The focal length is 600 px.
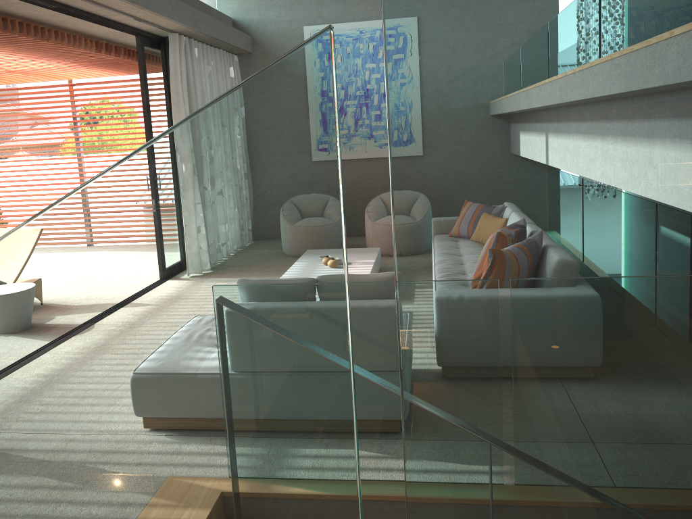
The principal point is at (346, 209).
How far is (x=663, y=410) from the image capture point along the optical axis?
527 millimetres

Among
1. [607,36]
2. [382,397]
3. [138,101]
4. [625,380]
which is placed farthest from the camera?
[138,101]

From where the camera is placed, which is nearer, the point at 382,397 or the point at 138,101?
the point at 382,397

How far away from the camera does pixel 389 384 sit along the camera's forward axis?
2591 millimetres

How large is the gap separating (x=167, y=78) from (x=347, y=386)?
7486mm

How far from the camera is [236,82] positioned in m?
9.20

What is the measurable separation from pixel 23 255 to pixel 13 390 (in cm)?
14

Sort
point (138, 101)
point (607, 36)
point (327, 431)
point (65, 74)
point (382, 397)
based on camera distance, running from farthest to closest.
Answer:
1. point (138, 101)
2. point (65, 74)
3. point (382, 397)
4. point (327, 431)
5. point (607, 36)

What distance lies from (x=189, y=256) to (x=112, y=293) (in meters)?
0.09

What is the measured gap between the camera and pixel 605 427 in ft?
1.76

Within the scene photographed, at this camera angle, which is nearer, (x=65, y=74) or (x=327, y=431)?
(x=327, y=431)

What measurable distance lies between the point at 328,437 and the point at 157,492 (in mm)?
192

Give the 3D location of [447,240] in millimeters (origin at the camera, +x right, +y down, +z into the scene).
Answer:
(90, 28, 533)

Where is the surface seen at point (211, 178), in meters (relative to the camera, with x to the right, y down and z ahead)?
(-0.13, -0.03, 0.55)

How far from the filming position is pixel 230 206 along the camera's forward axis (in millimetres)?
555

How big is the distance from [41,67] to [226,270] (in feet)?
28.7

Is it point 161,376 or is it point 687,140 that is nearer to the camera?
point 687,140

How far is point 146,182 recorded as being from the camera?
563mm

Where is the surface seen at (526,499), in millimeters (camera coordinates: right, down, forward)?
(168, 270, 556)

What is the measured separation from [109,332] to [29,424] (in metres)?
0.14

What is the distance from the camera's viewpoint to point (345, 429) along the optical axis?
22.5 inches

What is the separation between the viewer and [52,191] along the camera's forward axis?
682 inches

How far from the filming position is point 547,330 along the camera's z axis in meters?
0.53
